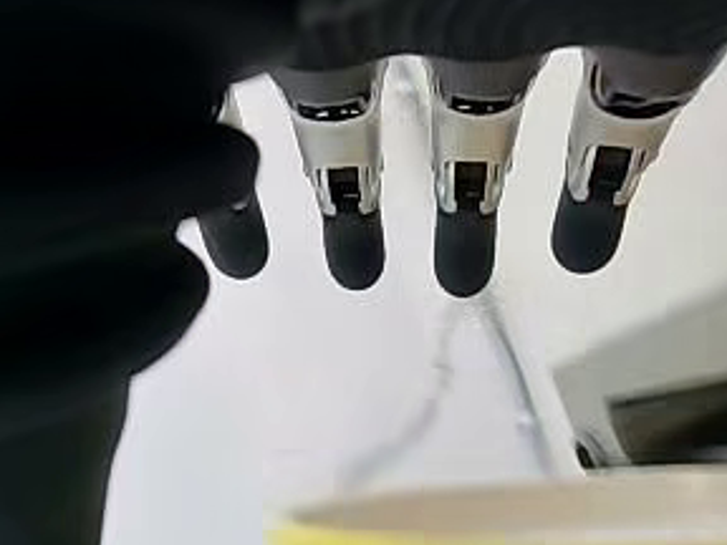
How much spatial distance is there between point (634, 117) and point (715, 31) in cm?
2.5

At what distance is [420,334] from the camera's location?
1.615 ft

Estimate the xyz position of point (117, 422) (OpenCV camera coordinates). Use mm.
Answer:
(-23, 14, 73)

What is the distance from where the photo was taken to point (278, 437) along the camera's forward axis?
0.484 metres

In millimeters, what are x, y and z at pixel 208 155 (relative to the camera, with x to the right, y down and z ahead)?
(-12, -9, 65)

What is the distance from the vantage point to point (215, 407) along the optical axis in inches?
19.18

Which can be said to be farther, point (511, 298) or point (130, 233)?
point (511, 298)

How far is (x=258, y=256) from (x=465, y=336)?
0.327 meters

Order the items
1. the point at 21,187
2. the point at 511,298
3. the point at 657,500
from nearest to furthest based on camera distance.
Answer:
the point at 21,187, the point at 657,500, the point at 511,298

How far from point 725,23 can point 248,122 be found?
44.2 centimetres

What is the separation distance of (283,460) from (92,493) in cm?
42.3

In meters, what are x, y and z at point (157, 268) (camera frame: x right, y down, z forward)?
(-0.017, 0.000, 0.065)

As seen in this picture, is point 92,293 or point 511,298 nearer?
point 92,293

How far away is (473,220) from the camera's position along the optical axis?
172mm

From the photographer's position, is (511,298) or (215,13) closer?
(215,13)

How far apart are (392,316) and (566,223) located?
1.108 ft

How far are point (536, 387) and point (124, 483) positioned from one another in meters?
0.258

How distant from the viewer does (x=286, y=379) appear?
48.9 centimetres

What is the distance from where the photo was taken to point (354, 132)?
0.479 feet

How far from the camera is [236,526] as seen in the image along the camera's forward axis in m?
0.476

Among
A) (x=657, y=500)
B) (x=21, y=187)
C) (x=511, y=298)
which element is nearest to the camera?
(x=21, y=187)

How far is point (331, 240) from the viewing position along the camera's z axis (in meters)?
0.177

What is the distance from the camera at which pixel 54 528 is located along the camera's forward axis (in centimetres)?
6.5
